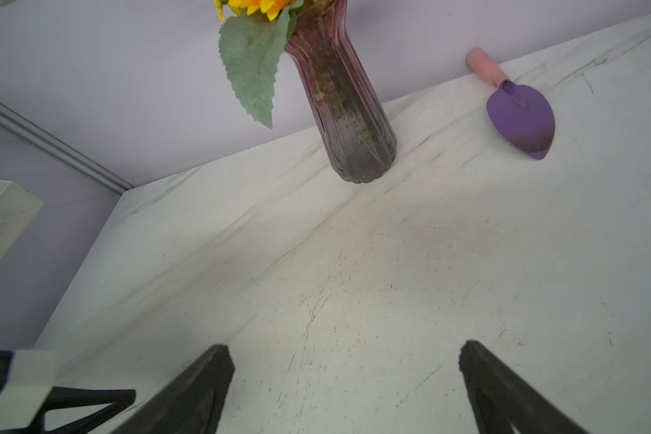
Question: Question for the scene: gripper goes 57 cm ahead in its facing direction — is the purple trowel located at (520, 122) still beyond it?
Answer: no

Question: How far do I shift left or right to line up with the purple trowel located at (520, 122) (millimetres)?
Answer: 213 mm to the right

